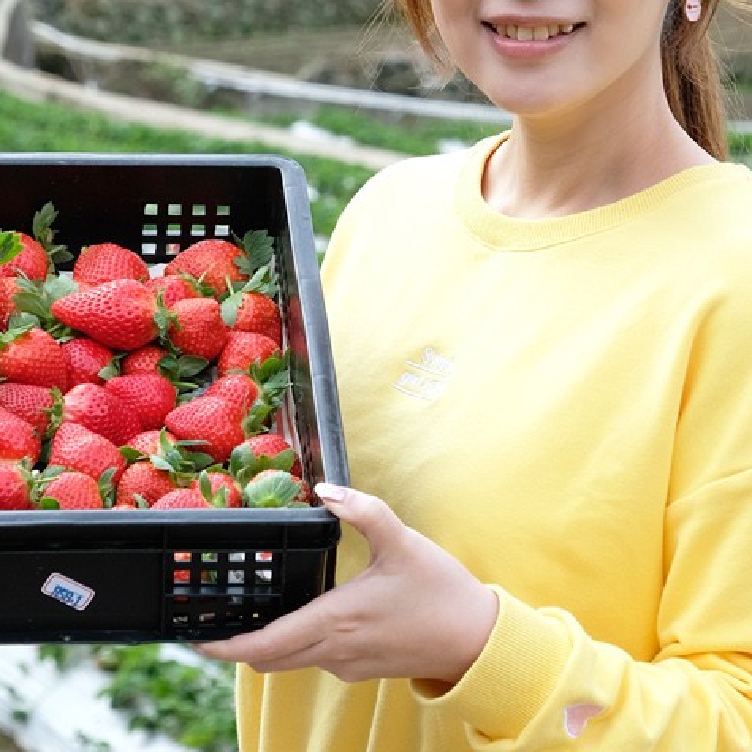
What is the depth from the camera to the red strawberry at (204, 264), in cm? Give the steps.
Edge pixels: (164, 274), (245, 274)
Actual size across the line of sight: about 7.9 cm
Size in the image = 245 - 164 = 81 px
Focal length: about 2320 px
Distance = focal length * actual size / size in the image = 2320 * 7.9 / 81 = 226.3 cm
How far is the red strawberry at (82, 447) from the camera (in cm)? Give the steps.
Edge pixels: (51, 440), (124, 464)
Actual size across the line of sight: about 6.6 cm
Size in the image = sqrt((124 - 51)^2 + (464 - 440)^2) = 77 px
Distance = focal length * actual size / size in the image = 2320 * 6.6 / 77 = 198.9 cm
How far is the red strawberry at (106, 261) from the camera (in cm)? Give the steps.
Edge pixels: (73, 271), (148, 267)
Actual size across the line of sight: about 7.3 cm
Size in the image = sqrt((148 - 73)^2 + (271 - 267)^2) = 75 px
Distance = focal length * actual size / size in the image = 2320 * 7.3 / 75 = 225.8 cm
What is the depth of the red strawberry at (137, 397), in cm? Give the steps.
Edge pixels: (111, 378), (130, 443)
Actual size across the line of sight: about 6.1 cm
Size in the image = sqrt((130 - 111)^2 + (443 - 378)^2) = 68 px
Distance = focal length * actual size / size in the image = 2320 * 6.1 / 68 = 208.1 cm
